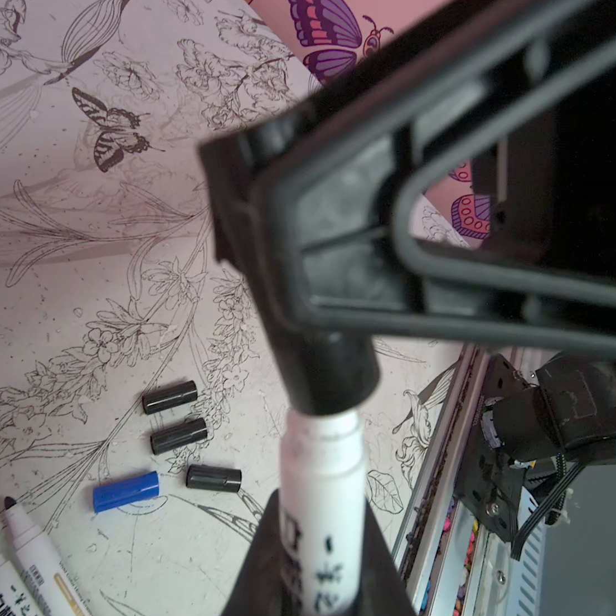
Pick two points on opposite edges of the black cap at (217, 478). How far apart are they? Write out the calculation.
Actual size ≈ 3.5 cm
Edge pixels: (186, 475), (241, 481)
Size in pixels = √((241 − 186)² + (481 − 475)²) = 55 px
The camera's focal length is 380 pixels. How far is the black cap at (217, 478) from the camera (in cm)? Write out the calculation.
Depth = focal length × actual size / size in pixels = 380 × 3.5 / 55 = 24.2 cm
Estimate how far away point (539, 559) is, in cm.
36.9
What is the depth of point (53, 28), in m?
0.361
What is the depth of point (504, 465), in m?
0.390
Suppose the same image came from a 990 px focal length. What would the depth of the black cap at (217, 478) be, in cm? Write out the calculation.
Depth = focal length × actual size / size in pixels = 990 × 3.5 / 55 = 63.0 cm
